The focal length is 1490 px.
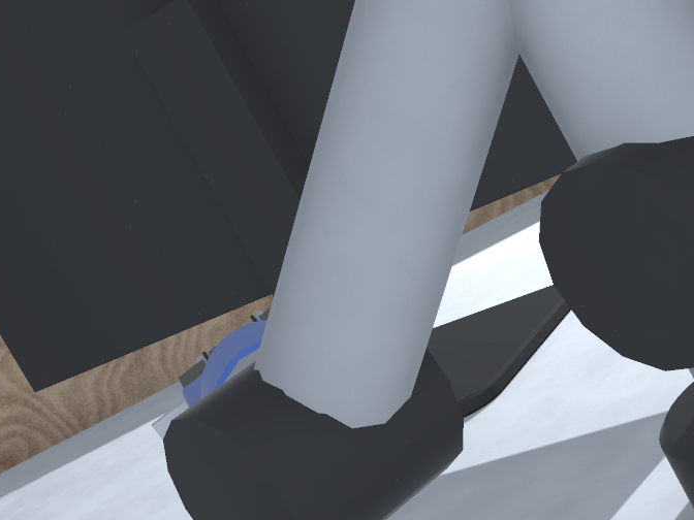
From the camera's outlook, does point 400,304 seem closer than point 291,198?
Yes

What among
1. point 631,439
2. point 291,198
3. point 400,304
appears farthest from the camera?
point 291,198

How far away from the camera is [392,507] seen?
0.580 meters

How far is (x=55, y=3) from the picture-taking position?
3.118 ft

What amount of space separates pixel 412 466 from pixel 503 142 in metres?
0.304

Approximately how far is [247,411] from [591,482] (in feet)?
0.572

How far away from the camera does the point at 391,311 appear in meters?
0.545

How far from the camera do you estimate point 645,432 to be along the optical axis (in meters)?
0.668

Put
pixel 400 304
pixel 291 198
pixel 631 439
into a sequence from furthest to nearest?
pixel 291 198 > pixel 631 439 > pixel 400 304

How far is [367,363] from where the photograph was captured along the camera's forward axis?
0.551 meters

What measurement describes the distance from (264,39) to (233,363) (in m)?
0.287

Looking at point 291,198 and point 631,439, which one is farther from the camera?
point 291,198

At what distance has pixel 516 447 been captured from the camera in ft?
2.422

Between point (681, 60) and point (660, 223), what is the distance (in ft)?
0.183

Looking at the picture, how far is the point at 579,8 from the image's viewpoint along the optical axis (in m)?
0.499

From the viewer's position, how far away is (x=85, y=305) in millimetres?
1048

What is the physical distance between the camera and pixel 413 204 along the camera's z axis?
531mm

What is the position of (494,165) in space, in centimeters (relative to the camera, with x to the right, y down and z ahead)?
(8.3, -5.3, 84.5)

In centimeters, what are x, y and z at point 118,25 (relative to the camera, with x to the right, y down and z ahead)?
(-14.3, -14.7, 93.3)

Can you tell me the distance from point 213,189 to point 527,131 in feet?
0.668

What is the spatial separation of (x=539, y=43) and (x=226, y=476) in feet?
0.647

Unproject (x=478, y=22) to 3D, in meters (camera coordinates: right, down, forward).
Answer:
(0.045, -0.081, 0.511)
